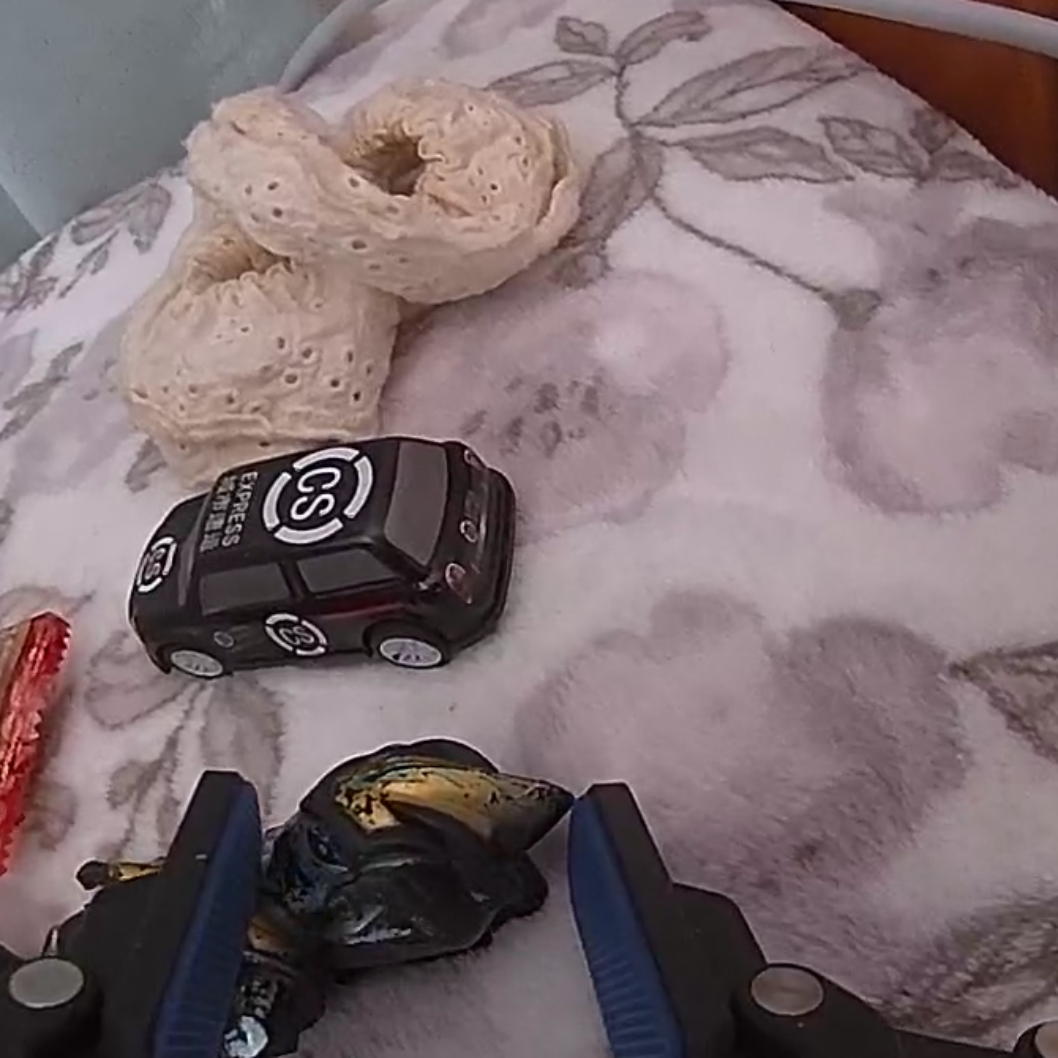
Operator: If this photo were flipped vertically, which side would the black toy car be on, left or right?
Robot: left
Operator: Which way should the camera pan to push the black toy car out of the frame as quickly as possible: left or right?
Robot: right
